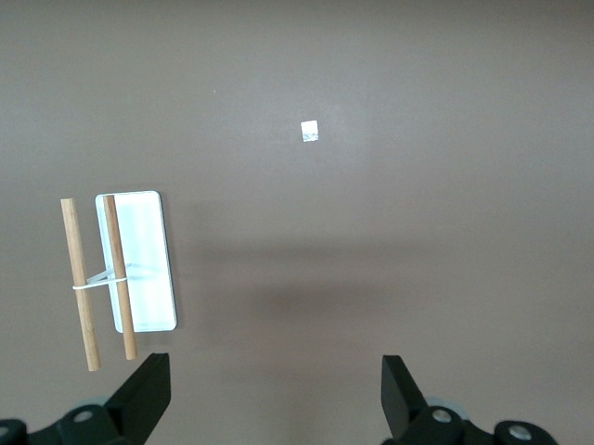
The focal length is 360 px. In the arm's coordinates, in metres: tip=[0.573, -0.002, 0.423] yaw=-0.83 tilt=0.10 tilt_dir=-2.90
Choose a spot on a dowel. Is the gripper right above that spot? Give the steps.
Dowel: at (69, 210)
Where the gripper would land: (306, 218)
Error right in the image ≈ -0.304 m
Error up in the image ≈ 0.035 m
Image right, in the arm's axes = (cos(yaw), sin(yaw)) = (cos(-0.83), sin(-0.83)) = (0.675, -0.738)
Image up, in the arm's axes = (-sin(yaw), cos(yaw)) = (0.738, 0.675)
Move = error right × image right + error up × image up = -0.304 × (0.675, -0.738) + 0.035 × (0.738, 0.675) = (-0.179, 0.248) m
New position = tip + move = (0.573, -0.002) + (-0.179, 0.248) = (0.394, 0.246) m
Distance to move = √((-0.179)² + 0.248²) = 0.306 m
Lined up (within 0.02 m)? 0.306 ≥ 0.02, so no
